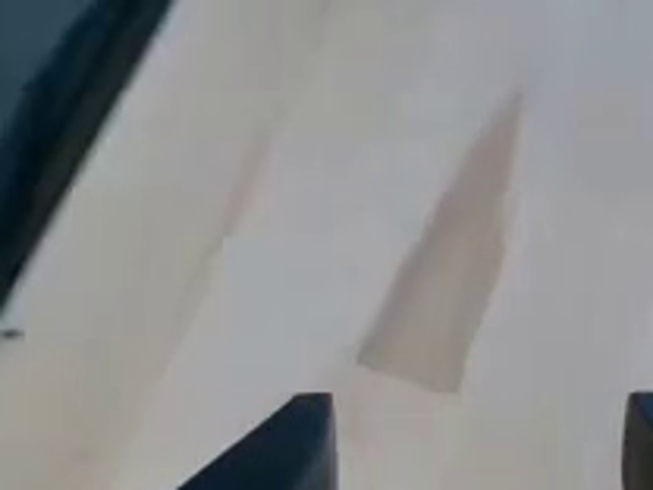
distance from camera to the point at (x=7, y=457): 11.3 inches
distance from camera to the point at (x=469, y=378): 11.8 inches
distance from camera to the point at (x=582, y=409): 11.6 inches
distance from camera to the point at (x=208, y=409): 11.5 inches
distance from camera to the point at (x=32, y=224): 12.5 inches
distance from camera to the point at (x=142, y=485): 11.1 inches
distance from the point at (x=469, y=378) to the point at (x=32, y=224): 5.5 inches
Distance (the point at (x=274, y=469), the point at (x=582, y=409)): 8.9 inches
